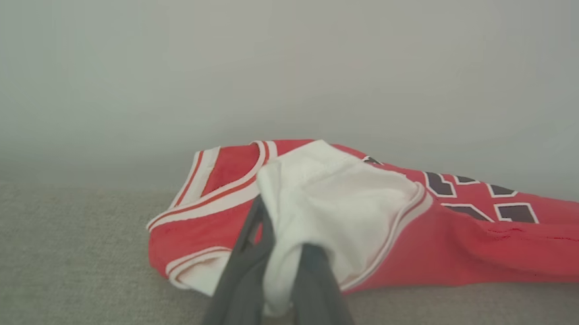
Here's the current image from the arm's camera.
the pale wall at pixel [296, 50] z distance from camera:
0.347 m
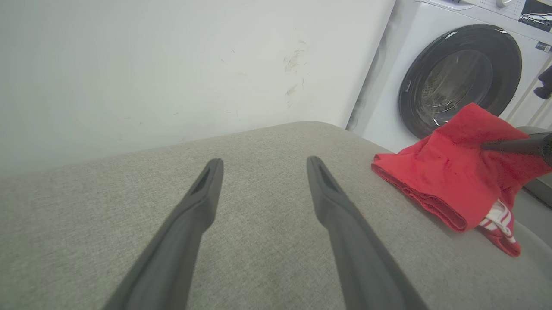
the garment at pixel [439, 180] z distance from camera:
0.286 m
